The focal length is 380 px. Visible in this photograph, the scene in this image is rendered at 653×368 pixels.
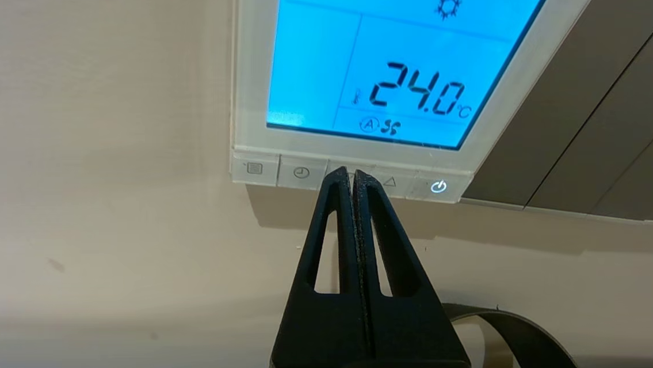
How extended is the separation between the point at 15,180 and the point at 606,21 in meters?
0.21

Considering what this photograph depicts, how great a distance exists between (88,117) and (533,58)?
0.14 metres

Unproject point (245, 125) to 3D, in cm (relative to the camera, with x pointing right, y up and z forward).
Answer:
(-2.5, 1.8, 11.4)

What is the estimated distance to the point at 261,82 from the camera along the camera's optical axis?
0.343 feet

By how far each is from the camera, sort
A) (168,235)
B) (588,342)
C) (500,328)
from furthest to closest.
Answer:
1. (588,342)
2. (500,328)
3. (168,235)

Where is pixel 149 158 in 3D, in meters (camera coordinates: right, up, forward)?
(-0.069, 0.010, 0.143)

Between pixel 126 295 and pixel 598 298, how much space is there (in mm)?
295

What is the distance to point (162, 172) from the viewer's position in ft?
0.48

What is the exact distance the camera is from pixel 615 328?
275mm

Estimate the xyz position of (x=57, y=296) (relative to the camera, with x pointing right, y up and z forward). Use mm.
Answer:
(-155, -65, 208)

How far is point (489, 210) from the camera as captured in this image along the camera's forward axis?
6.85 inches

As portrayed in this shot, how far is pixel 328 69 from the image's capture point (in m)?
0.10

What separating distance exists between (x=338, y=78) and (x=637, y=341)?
1.131ft

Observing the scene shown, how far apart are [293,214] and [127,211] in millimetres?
74

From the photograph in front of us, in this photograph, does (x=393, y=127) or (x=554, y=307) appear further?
(x=554, y=307)

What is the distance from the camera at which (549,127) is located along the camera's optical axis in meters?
0.12

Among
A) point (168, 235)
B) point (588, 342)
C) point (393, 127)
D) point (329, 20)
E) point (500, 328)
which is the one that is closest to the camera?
point (329, 20)

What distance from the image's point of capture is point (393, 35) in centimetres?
9.8

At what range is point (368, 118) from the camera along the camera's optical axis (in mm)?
115

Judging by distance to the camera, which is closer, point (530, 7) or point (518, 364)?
point (530, 7)

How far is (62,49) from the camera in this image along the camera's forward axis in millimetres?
112

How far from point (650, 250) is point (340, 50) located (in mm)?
217

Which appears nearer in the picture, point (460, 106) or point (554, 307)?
point (460, 106)
